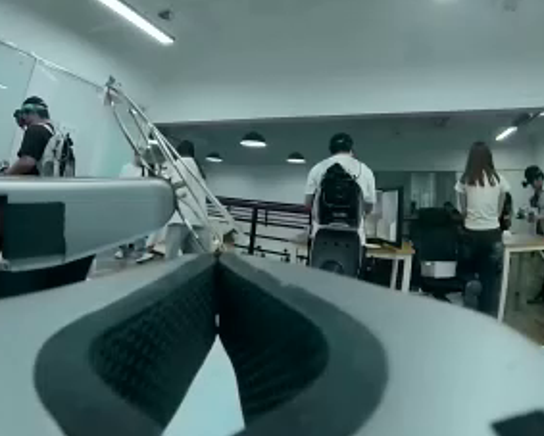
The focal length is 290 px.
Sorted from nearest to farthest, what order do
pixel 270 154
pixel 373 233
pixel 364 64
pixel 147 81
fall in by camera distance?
1. pixel 373 233
2. pixel 364 64
3. pixel 147 81
4. pixel 270 154

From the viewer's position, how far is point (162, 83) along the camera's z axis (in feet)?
14.261

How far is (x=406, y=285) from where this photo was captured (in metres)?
2.235

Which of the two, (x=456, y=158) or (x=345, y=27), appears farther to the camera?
(x=456, y=158)

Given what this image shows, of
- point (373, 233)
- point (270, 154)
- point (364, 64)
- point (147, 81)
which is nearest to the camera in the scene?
point (373, 233)

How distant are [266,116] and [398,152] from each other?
3.136m

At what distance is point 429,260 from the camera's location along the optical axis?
2649 millimetres

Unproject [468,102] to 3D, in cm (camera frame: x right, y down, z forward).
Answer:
(222.3, -109.5, 284.2)

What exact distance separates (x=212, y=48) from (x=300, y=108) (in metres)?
1.830

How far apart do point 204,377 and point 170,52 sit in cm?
504.3

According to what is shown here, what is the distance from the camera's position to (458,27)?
272.6cm

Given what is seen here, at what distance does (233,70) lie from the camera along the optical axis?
3.811 m

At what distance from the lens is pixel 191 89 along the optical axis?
4119 mm

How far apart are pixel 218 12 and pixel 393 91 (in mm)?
2653

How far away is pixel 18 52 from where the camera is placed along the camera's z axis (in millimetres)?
2285

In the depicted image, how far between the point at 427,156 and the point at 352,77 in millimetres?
2938

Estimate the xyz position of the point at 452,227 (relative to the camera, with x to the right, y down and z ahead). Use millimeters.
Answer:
(1616, 167, 2581)

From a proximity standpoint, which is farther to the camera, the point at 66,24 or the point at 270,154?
the point at 270,154

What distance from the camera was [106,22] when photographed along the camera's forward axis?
3140mm

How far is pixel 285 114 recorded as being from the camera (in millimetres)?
3590

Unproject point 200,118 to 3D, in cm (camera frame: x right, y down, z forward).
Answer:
(-105.3, -146.2, 407.9)

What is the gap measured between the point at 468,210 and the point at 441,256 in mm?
574
